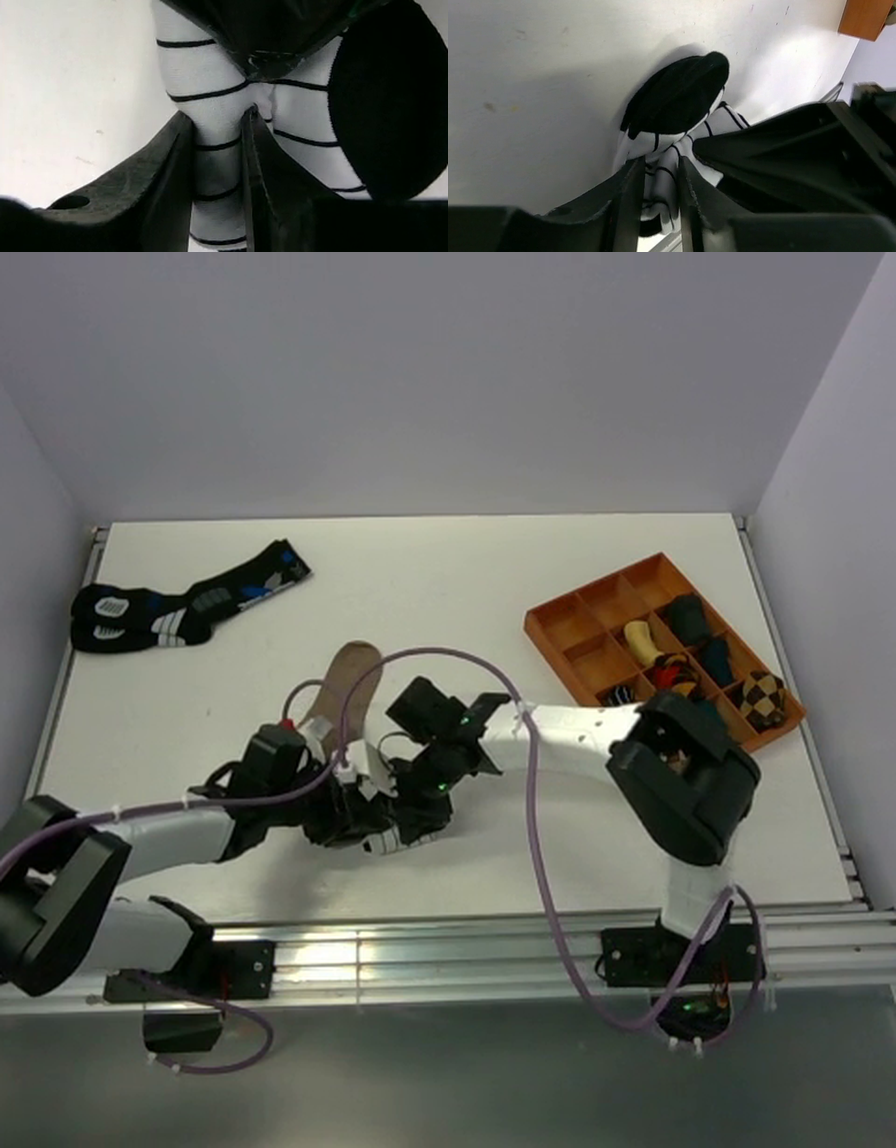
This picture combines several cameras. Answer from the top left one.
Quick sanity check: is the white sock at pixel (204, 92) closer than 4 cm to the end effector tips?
yes
